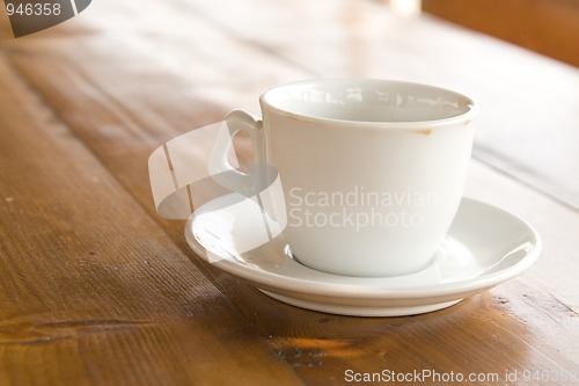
[request] Determine whether the cup handle is narrower than 12 mm.
[reply] No
[request] For the white coffee cup, is its width over 43 mm?
[reply] Yes
[request] How long is the saucer rim at [376, 291], as best you can tell?
[reply] 125 mm
[request] In the real world, how long is the cup rim at [373, 124]?
[reply] 89 mm
